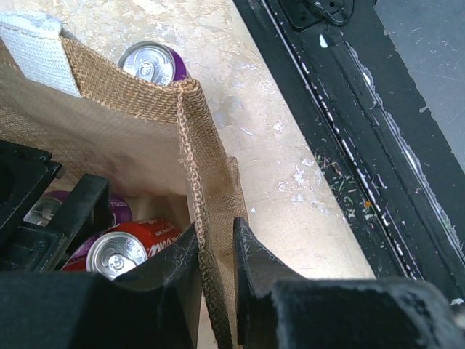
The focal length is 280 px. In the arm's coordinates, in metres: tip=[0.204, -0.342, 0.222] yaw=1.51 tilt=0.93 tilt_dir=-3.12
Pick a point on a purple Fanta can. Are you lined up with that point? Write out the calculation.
Purple Fanta can: pixel (150, 61)
Where the gripper would land if lowered straight down: (244, 212)
Gap right in the image ≈ -0.078 m
Gap up in the image ≈ 0.139 m
Image right, in the arm's axes = (cos(yaw), sin(yaw)) = (cos(1.51), sin(1.51)) = (0.061, 0.998)
Image up, in the arm's axes = (-sin(yaw), cos(yaw)) = (-0.998, 0.061)
Move = gap right × image right + gap up × image up = -0.078 × (0.061, 0.998) + 0.139 × (-0.998, 0.061) = (-0.143, -0.069) m
New position = tip + move = (0.204, -0.342) + (-0.143, -0.069) = (0.061, -0.411) m
Length of the move = √((-0.143)² + (-0.069)²) = 0.159 m
Lined up (within 0.02 m)? 0.159 ≥ 0.02, so no
